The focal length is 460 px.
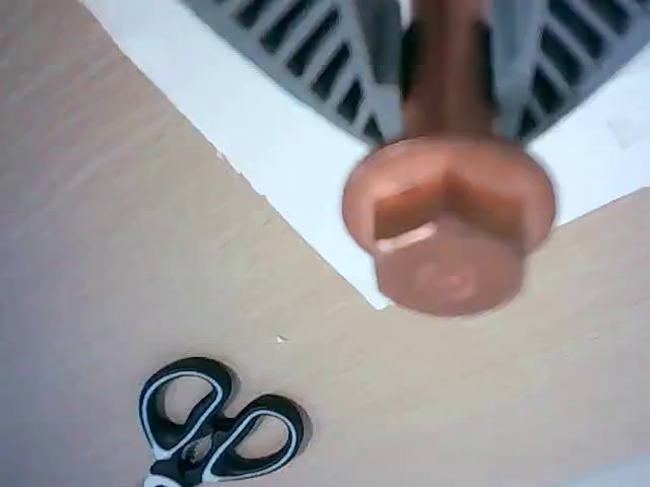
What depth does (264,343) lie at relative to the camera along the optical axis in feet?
0.80

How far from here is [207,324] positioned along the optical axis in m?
0.24

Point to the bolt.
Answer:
[447, 227]
